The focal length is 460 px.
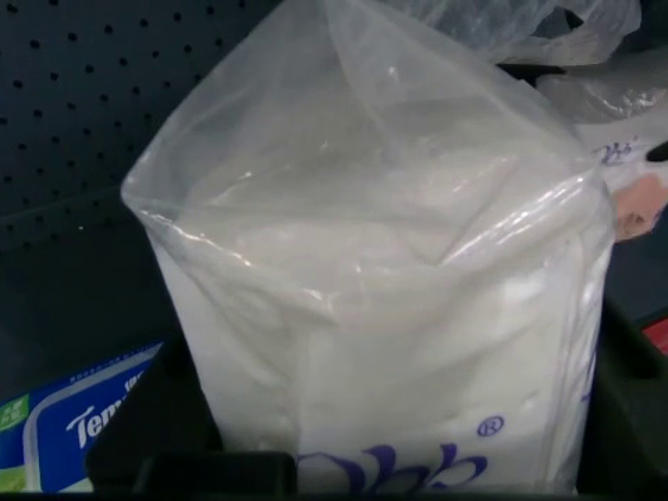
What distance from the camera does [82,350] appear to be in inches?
15.44

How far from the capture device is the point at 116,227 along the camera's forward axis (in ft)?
1.555

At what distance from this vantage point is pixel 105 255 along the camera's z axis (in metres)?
0.453

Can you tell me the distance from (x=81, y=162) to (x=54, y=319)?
0.455 feet

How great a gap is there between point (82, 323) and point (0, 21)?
0.759 feet

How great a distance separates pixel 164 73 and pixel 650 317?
1.545ft

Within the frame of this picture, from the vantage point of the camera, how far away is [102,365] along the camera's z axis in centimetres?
32.9

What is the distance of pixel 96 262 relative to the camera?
0.449 meters

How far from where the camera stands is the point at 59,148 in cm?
40.5

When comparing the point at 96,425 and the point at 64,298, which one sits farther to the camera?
the point at 64,298

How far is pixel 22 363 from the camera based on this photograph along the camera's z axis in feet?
1.270

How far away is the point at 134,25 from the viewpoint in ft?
1.176

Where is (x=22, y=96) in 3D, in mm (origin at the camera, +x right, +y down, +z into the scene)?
(-236, -117, 368)

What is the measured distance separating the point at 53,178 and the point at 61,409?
213mm

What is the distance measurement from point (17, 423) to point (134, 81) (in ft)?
0.870

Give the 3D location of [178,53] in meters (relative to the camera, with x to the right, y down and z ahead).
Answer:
(-0.124, -0.159, 0.384)

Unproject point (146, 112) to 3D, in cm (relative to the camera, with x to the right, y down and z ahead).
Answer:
(-16.0, -11.9, 40.9)

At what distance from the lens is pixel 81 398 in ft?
1.030

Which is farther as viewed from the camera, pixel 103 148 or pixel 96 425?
pixel 103 148

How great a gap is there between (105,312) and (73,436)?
136mm
